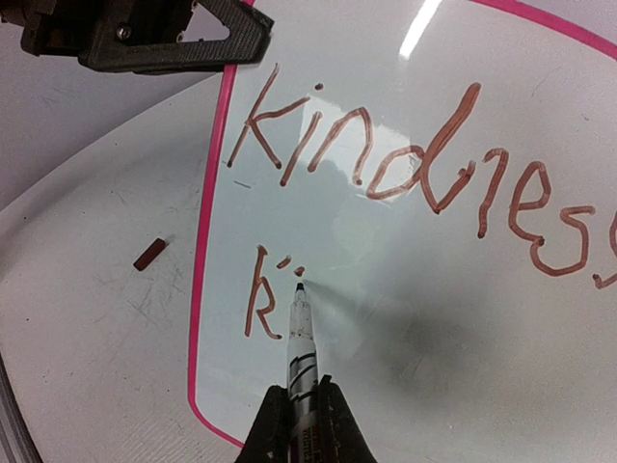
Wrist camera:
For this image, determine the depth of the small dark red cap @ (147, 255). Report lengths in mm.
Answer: 332
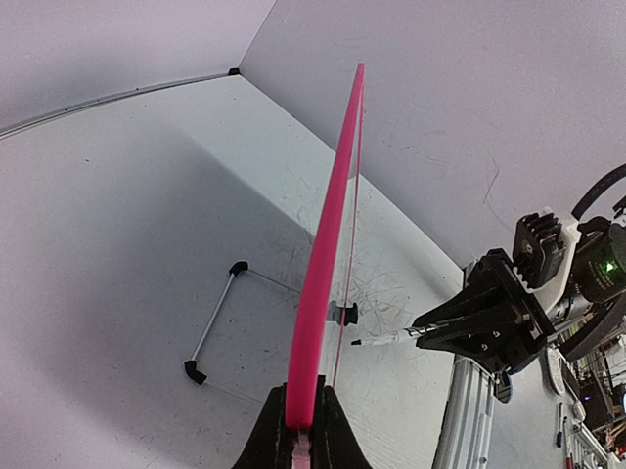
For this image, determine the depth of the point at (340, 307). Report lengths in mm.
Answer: 444
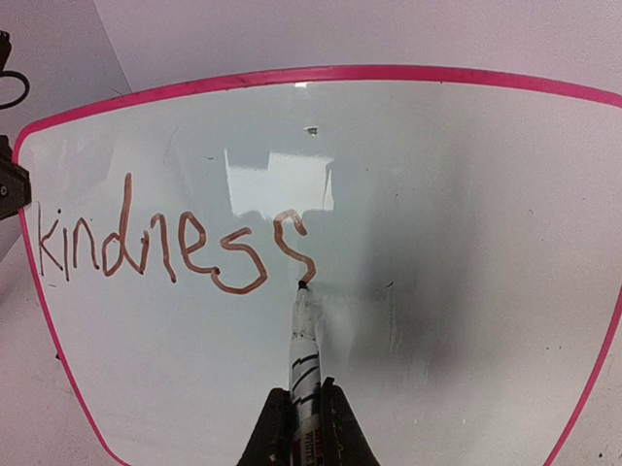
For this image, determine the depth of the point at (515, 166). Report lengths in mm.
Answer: 112
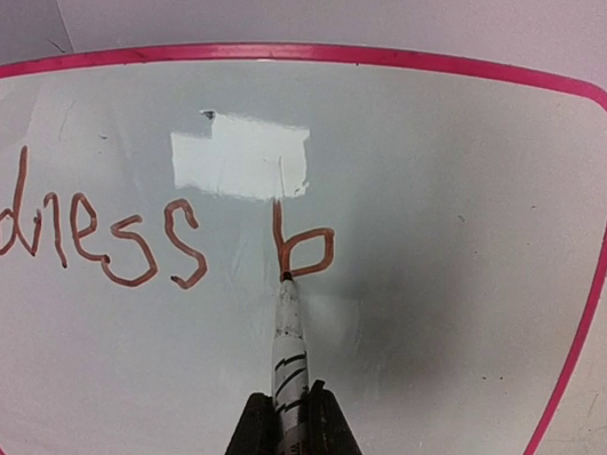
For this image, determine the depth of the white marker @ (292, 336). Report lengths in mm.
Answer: 114
